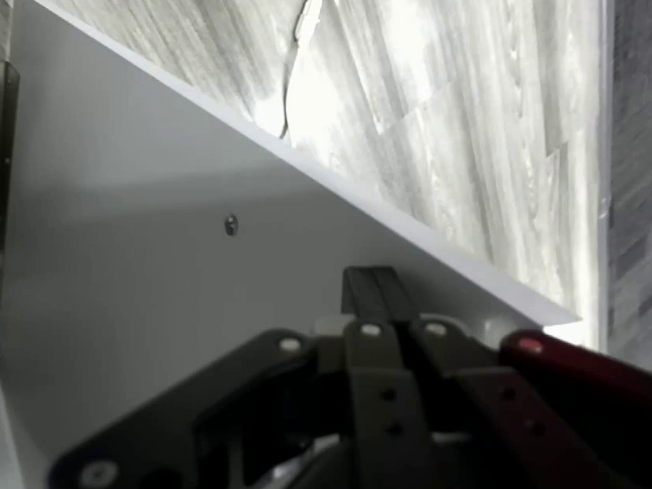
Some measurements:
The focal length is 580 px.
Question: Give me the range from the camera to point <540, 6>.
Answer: around 1312 millimetres

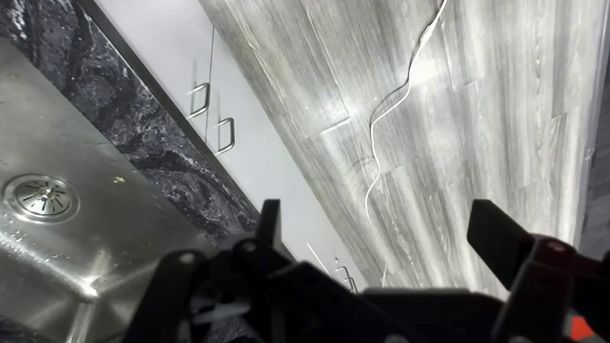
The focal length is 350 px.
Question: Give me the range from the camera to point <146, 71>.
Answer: around 430 millimetres

